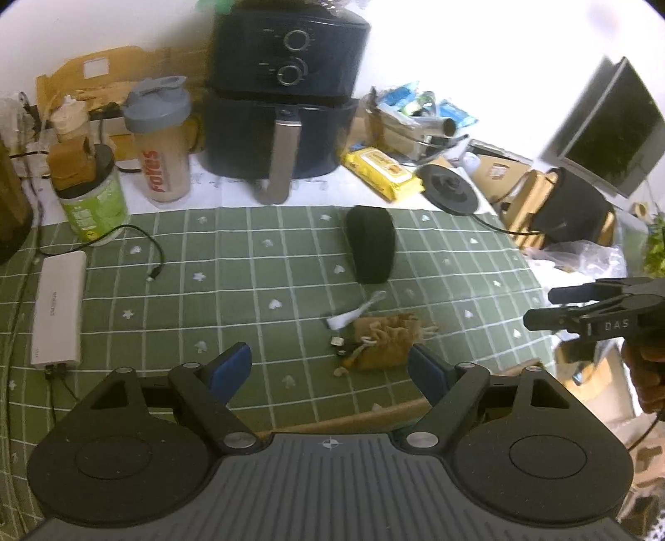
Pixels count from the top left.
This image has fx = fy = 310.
| distant one of the spot at pixel [169, 45], the spot at pixel [512, 186] | The spot at pixel [512, 186] |
| foreground pick, the spot at pixel [121, 94] vs the spot at pixel [243, 314] | The spot at pixel [243, 314] |
| the spot at pixel [388, 362] camera distance | 36cm |
| sensor-to-spot at pixel [507, 97] distance | 77cm |
| camera range to the spot at pixel [181, 361] | 31cm |
| 3D distance between the spot at pixel [388, 362] and the spot at pixel [181, 361] | 24cm |
| the spot at pixel [121, 94] distance from the spot at pixel [169, 45] | 16cm |
